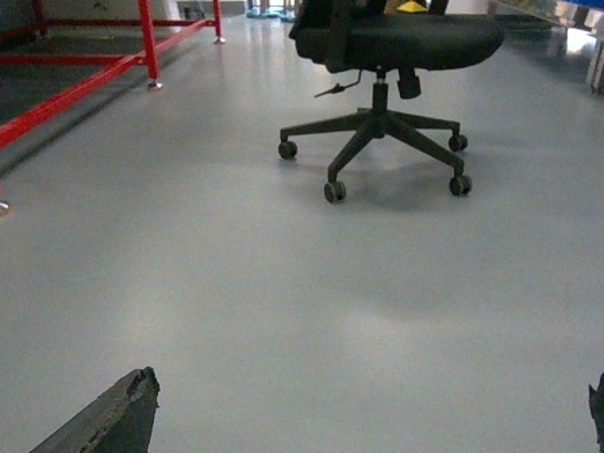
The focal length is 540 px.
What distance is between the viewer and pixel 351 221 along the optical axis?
1.44 metres

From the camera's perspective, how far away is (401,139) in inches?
66.32

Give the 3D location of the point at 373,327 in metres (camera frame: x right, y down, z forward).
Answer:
(0.140, 0.198, 1.035)

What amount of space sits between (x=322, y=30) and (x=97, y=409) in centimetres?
148.6

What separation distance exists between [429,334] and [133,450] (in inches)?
38.37

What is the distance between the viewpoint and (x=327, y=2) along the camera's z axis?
1.52 m

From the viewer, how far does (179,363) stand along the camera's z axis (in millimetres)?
954

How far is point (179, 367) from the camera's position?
3.106 feet

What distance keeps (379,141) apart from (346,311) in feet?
3.51

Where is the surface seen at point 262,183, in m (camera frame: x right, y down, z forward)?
(-0.118, -0.129, 1.668)

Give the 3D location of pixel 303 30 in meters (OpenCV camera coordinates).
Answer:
(0.005, -0.541, 1.531)

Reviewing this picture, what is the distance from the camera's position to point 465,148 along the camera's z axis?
6.315ft

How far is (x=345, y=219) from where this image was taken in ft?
4.74

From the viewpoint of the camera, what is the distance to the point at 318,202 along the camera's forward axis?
154.3 cm

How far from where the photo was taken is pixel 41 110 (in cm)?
186.7
